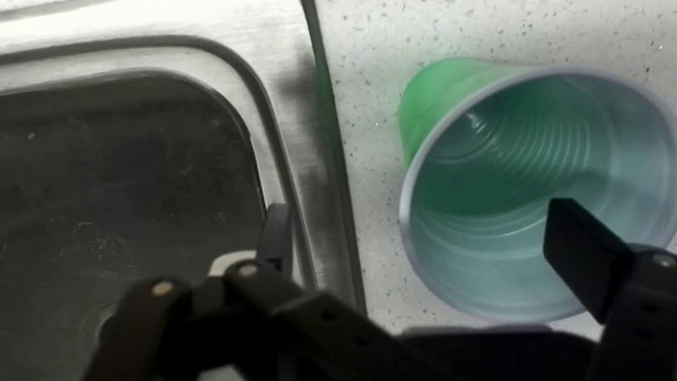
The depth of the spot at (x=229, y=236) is 44.3 centimeters.
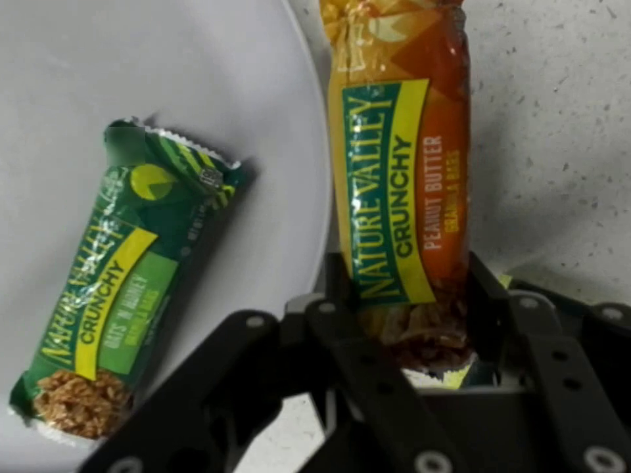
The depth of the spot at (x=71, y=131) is 18.5 centimeters.
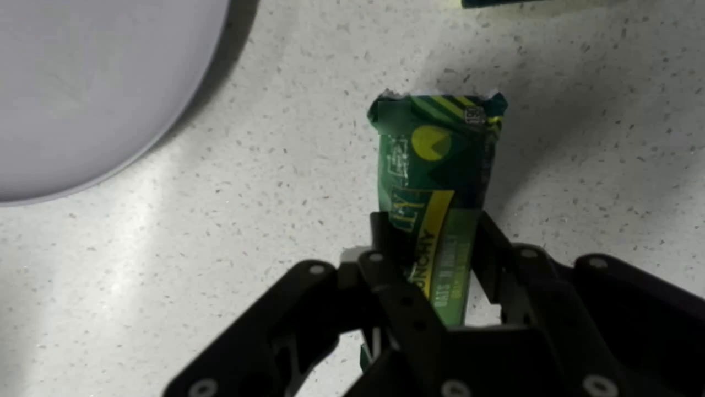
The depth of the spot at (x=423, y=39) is 18.0 centimeters.
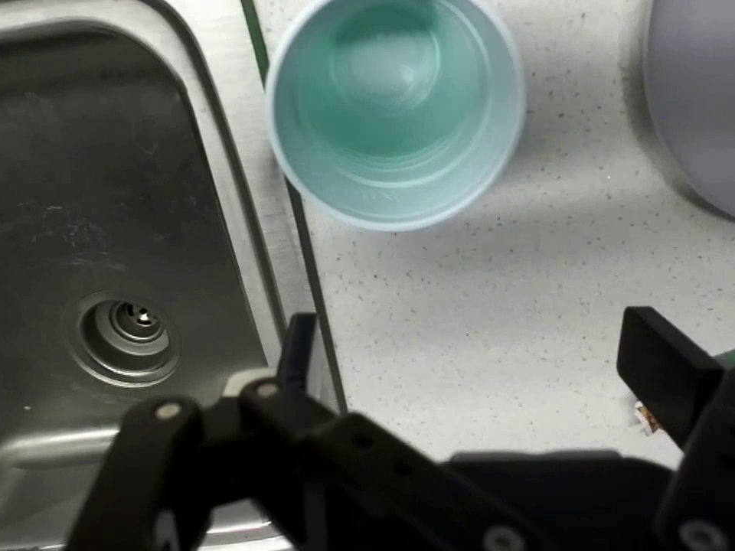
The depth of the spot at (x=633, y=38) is 29.7 centimeters.
